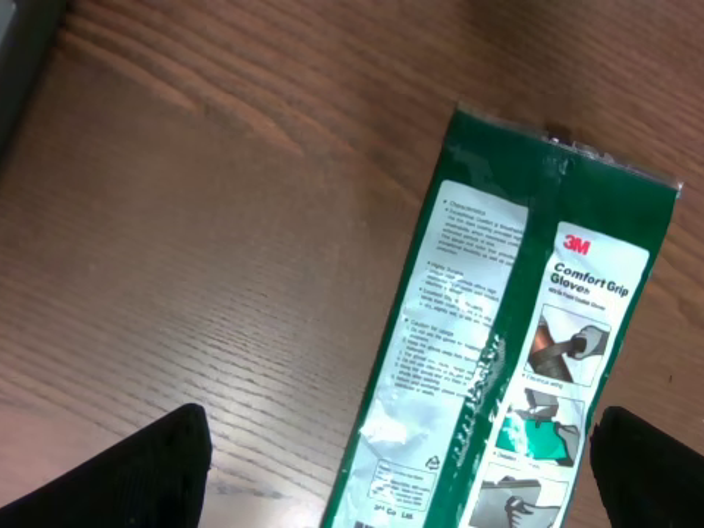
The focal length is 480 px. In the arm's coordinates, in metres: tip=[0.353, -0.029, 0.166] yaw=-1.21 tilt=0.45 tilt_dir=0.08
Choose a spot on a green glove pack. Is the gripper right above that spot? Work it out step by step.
Green glove pack: at (543, 225)
Spot straight below the gripper: (355, 317)
Gap right in the picture ≈ 0.102 m
Gap up in the picture ≈ 0.052 m
Picture right, in the arm's axes = (cos(yaw), sin(yaw)) = (cos(-1.21), sin(-1.21)) = (0.353, -0.936)
Picture up, in the arm's axes = (-sin(yaw), cos(yaw)) = (0.936, 0.353)
Move = gap right × picture right + gap up × picture up = 0.102 × (0.353, -0.936) + 0.052 × (0.936, 0.353) = (0.085, -0.077) m
New position = tip + move = (0.353, -0.029) + (0.085, -0.077) = (0.438, -0.106) m
Distance to move = √(0.085² + (-0.077)²) = 0.115 m
Lined up (within 0.02 m)? 0.115 ≥ 0.02, so no
